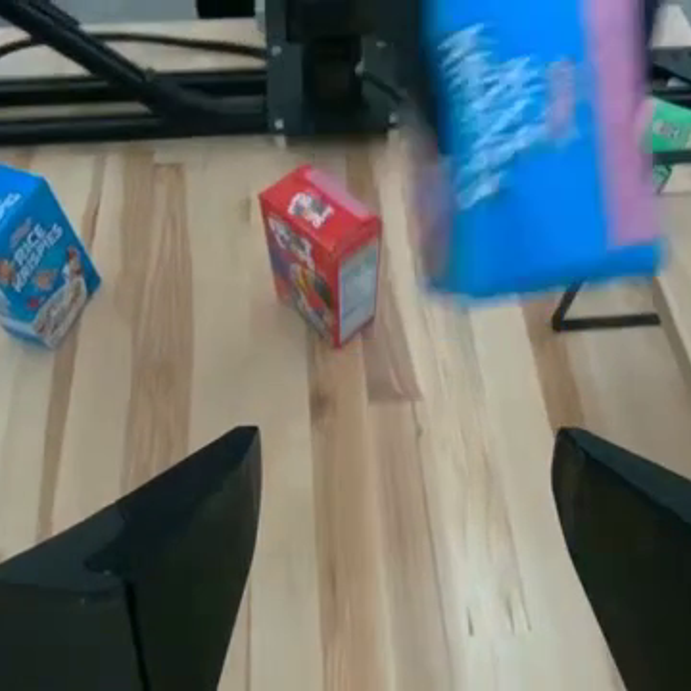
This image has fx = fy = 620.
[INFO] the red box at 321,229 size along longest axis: 12.9 cm
